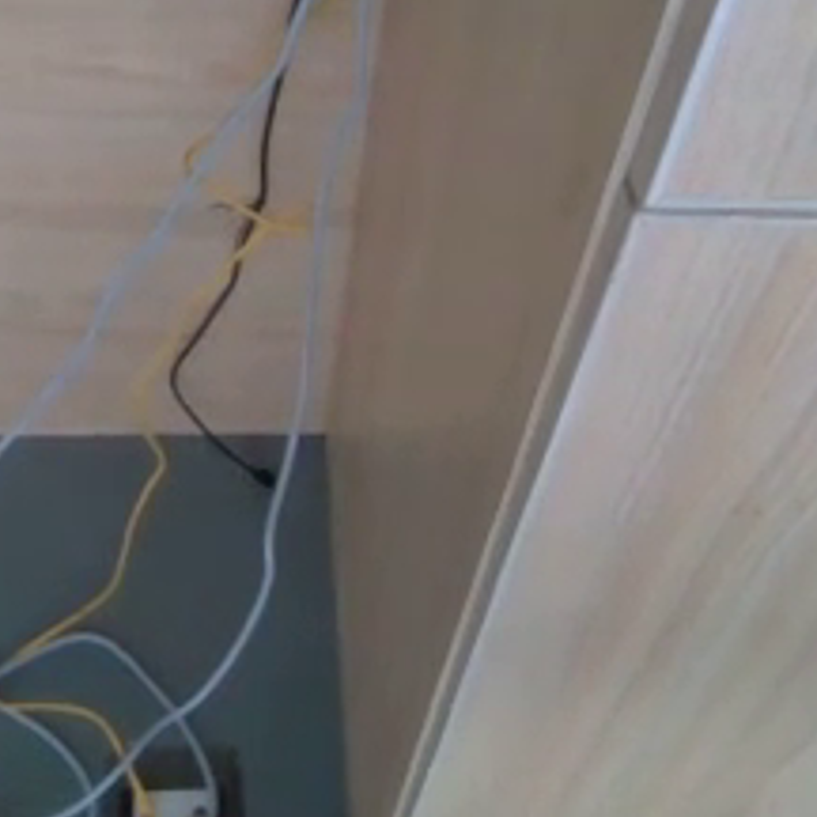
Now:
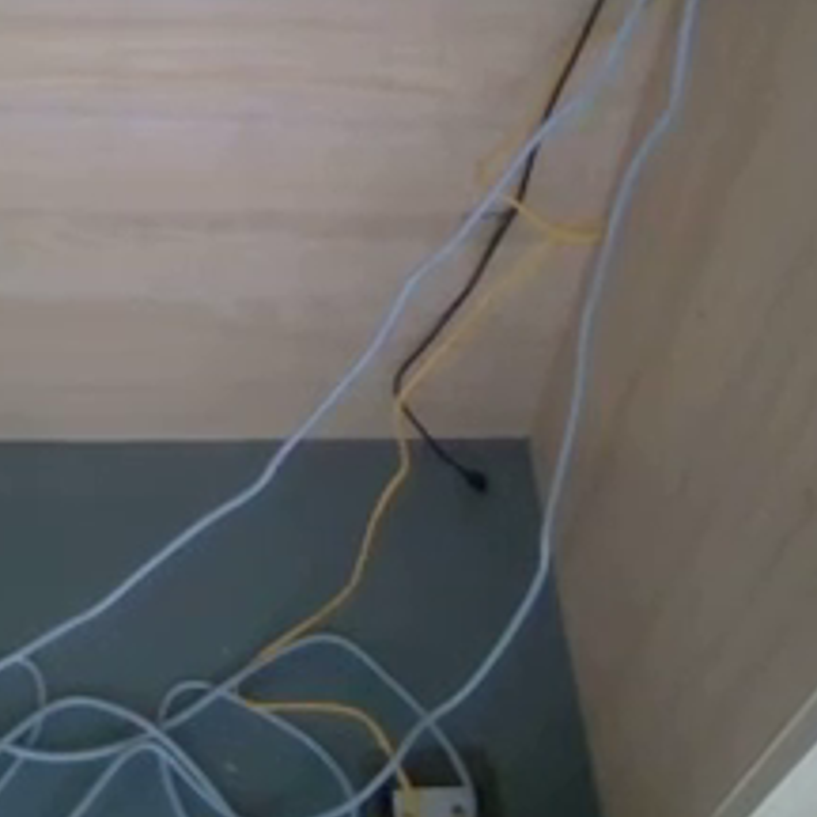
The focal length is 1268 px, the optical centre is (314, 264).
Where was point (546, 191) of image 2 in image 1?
[278, 181]
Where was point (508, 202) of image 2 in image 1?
[247, 193]
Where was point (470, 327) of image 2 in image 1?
[239, 321]
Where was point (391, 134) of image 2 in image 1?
[118, 125]
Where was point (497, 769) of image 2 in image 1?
[243, 771]
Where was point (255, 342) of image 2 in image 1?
[23, 336]
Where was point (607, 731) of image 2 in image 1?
[350, 733]
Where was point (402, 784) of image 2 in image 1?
[136, 786]
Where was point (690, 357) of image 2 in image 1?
[388, 353]
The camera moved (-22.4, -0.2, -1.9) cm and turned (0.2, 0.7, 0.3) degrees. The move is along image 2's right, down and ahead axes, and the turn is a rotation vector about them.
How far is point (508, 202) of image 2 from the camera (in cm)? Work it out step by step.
Same point in image 1: (247, 193)
Lens distortion: small
With the camera's turn undone = (247, 193) rotated by (-0.2, -0.7, -0.3) degrees = (231, 198)
Shift in x = 231 - 508 = -277 px
Pixels from centre = 231 - 314 = -83 px
Depth = (focal length * move right - pixels from centre * move ahead) / shift = (1268 * (-22.4) - (-83) * (-1.9)) / (-277) = (-28403.2 - 157.7) / (-277) = -28560.9 / (-277) = 103.1 cm
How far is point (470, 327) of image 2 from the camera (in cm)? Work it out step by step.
Same point in image 1: (239, 321)
Lens distortion: small
With the camera's turn undone = (239, 321) rotated by (-0.2, -0.7, -0.3) degrees = (224, 326)
Shift in x = 224 - 470 = -246 px
Pixels from centre = 224 - 314 = -90 px
Depth = (focal length * move right - pixels from centre * move ahead) / shift = (1268 * (-22.4) - (-90) * (-1.9)) / (-246) = (-28403.2 - 171) / (-246) = -28574.2 / (-246) = 116.2 cm
